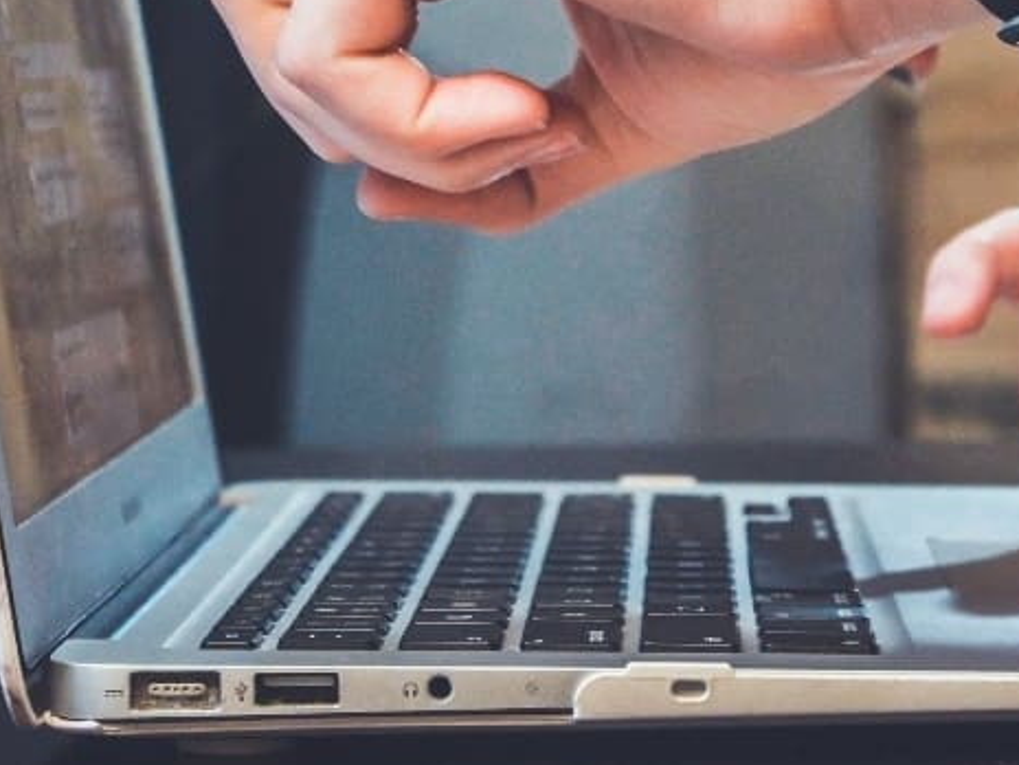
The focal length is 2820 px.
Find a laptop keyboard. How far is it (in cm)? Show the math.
Location: (563, 581)
Edge pixels: (240, 592), (853, 581)
Span in pixels = √((853 − 240)² + (592 − 581)²) = 613 px
Physical span ≈ 10.0 cm
Depth = focal length × physical span ÷ span in pixels = 2820 × 10.0 ÷ 613 = 46.0 cm
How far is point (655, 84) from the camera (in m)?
0.51
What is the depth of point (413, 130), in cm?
45.6
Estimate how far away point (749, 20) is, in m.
0.45
